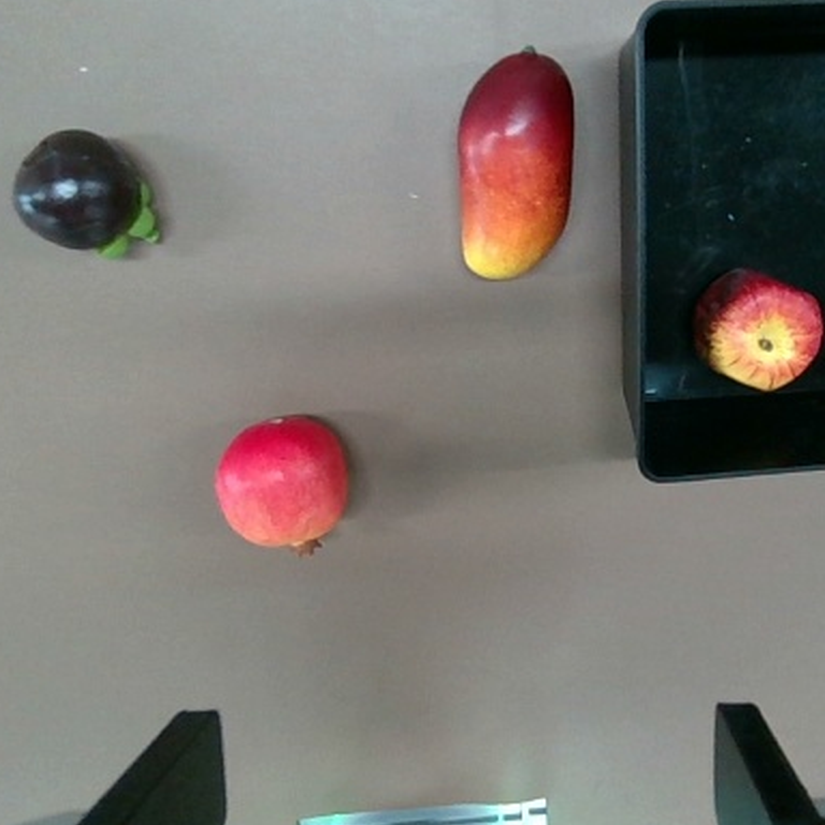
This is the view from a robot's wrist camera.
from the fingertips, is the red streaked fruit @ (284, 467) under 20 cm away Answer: no
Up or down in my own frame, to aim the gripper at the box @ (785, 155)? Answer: For pointing at the box @ (785, 155), the required vertical shift in the gripper's frame is up.
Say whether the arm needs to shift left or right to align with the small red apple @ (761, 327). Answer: Looks like right.
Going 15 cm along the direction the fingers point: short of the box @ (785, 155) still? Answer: yes
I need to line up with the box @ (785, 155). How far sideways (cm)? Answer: 16.5 cm to the right, approximately.
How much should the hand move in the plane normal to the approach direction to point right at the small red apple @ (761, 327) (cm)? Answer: Move 14.2 cm to the right and 8.2 cm up.
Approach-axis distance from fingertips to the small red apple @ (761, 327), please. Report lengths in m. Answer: 0.313 m along the approach axis.
